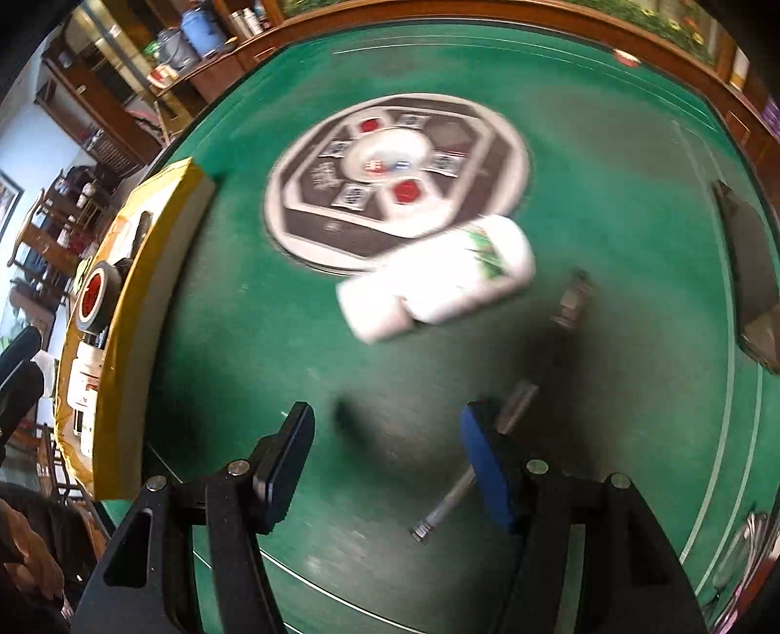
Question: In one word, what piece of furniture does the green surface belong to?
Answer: Table

Question: Tell me if the white bottle at (439, 278) is wider than 80 mm. (Y/N)
Answer: N

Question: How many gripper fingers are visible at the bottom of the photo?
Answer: Two fingers

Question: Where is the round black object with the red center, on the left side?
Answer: It is in the open yellow-edged box.

